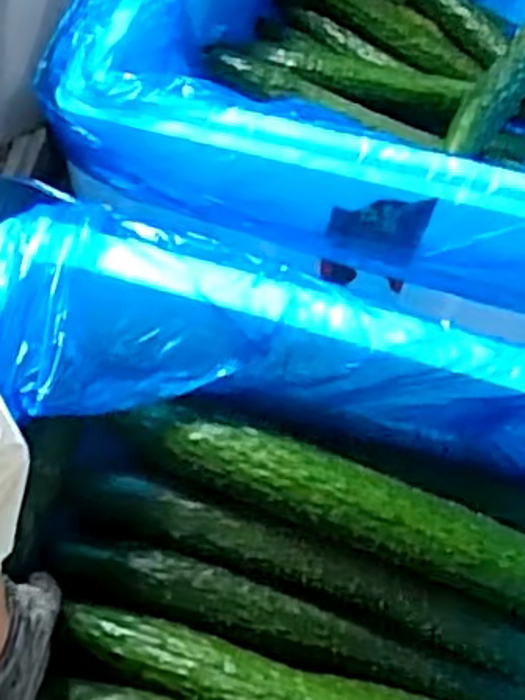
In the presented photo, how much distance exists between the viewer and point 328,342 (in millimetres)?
427

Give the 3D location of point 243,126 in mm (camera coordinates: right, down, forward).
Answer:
(-11, -136, 540)

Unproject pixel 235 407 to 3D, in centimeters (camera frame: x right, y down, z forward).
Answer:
(-1.5, 3.0, 49.3)

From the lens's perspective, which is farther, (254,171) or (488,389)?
(254,171)

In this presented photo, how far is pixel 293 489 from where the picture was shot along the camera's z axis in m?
0.448

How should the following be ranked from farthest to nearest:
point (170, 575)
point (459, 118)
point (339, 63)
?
point (339, 63), point (459, 118), point (170, 575)

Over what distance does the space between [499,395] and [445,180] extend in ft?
0.515

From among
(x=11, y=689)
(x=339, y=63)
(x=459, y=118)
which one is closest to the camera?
(x=11, y=689)

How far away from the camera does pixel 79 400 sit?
0.425m

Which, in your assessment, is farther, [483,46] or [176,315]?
[483,46]

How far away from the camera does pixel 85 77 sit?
540mm

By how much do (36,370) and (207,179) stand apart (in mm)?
190

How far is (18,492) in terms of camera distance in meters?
0.321

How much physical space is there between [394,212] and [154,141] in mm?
153

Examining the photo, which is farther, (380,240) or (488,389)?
(380,240)

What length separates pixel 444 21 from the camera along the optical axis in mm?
803

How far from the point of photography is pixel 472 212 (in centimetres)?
53.2

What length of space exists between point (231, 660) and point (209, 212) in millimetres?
265

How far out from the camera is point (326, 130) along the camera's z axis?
53.7 cm

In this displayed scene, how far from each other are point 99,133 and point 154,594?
0.272m

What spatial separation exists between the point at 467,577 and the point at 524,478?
6.5cm

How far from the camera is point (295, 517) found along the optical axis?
45.8 centimetres

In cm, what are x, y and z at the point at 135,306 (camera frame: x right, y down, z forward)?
(-6.1, -2.1, 43.2)
